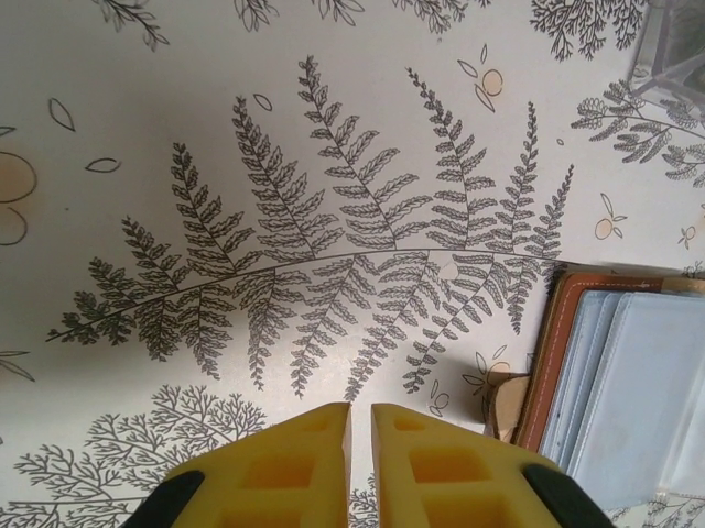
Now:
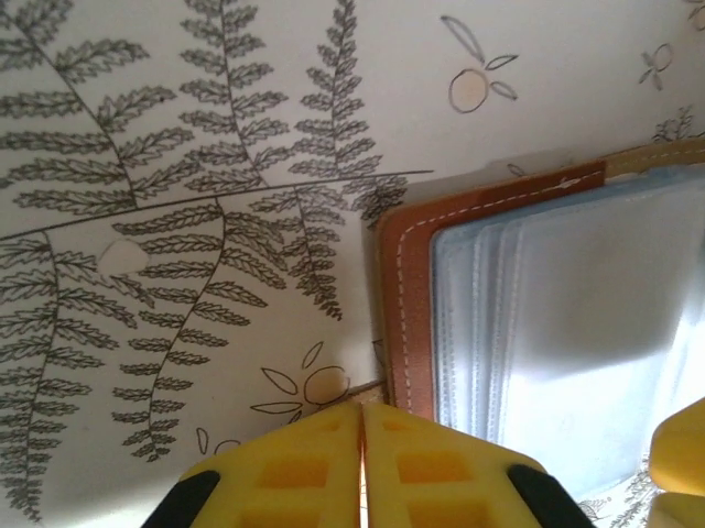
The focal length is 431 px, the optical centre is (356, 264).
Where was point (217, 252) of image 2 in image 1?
[483, 280]
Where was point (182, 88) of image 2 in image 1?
[500, 201]
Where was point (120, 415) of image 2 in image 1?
[410, 358]
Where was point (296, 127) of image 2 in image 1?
[533, 228]
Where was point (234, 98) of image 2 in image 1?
[516, 210]
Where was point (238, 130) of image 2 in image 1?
[512, 224]
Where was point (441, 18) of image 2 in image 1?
[600, 193]
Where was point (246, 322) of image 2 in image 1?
[480, 322]
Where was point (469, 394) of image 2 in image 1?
[572, 400]
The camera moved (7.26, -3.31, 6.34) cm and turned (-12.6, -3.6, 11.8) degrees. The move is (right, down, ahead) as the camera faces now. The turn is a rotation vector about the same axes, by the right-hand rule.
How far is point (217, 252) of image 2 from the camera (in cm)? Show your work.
Same point in image 1: (483, 280)
Lens distortion: small
Corrected for the turn = (483, 280) rotated by (12.6, 3.6, -11.8) degrees = (507, 154)
Shift in x = 507 − 217 = 290 px
Pixels from centre = 507 − 356 = 151 px
Depth = (focal length × move right − pixels from centre × move ahead) ÷ shift = (431 × 7.26 − 151 × 6.34) ÷ 290 = (3129.06 − 957.34) ÷ 290 = 2171.72 ÷ 290 = 7.5 cm
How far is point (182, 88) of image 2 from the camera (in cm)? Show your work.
Same point in image 1: (500, 201)
Lens distortion: small
Corrected for the turn = (500, 201) rotated by (12.6, 3.6, -11.8) degrees = (514, 62)
Shift in x = 514 − 182 = 332 px
Pixels from centre = 514 − 356 = 158 px
Depth = (focal length × move right − pixels from centre × move ahead) ÷ shift = (431 × 7.26 − 158 × 6.34) ÷ 332 = (3129.06 − 1001.72) ÷ 332 = 2127.34 ÷ 332 = 6.4 cm
